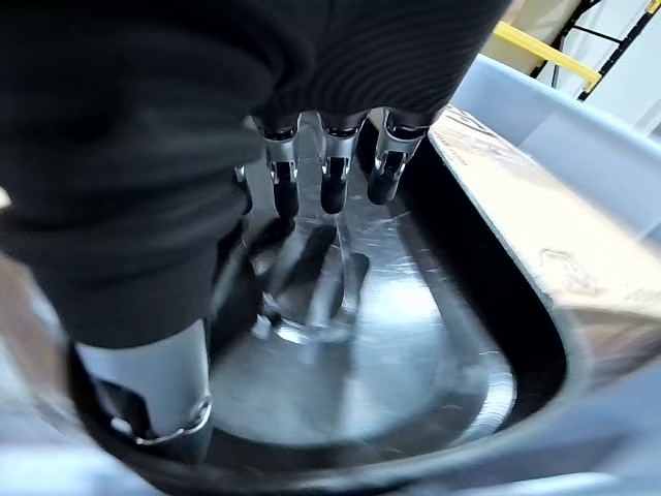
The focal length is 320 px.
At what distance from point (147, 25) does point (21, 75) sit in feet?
0.065

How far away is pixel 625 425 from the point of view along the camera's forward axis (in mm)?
134

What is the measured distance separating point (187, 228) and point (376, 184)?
0.383ft

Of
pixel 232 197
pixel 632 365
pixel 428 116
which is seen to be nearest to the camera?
pixel 232 197

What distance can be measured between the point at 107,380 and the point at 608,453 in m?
0.183

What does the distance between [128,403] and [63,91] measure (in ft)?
0.229

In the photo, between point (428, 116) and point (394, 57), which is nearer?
point (394, 57)

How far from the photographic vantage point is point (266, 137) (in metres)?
0.138

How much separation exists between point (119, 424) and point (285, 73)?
10.0 centimetres

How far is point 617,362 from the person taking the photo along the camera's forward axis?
0.145 m

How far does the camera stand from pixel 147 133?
1.93 inches

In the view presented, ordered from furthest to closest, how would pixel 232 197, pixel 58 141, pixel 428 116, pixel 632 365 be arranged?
pixel 632 365, pixel 428 116, pixel 232 197, pixel 58 141

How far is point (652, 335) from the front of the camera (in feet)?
0.483

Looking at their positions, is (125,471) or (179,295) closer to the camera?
(179,295)

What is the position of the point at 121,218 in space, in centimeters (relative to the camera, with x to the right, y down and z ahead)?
(-3.3, -0.8, 5.5)

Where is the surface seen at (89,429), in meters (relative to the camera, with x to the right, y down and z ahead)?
(-0.073, 0.053, 0.104)

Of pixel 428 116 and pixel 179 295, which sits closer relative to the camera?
pixel 179 295

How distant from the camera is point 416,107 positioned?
8.8cm

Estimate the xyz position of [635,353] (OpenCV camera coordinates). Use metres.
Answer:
(0.146, 0.041, 0.146)

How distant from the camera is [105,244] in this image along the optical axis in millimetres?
56

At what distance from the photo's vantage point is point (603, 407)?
5.42 inches

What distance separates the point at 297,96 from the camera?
8.0 cm
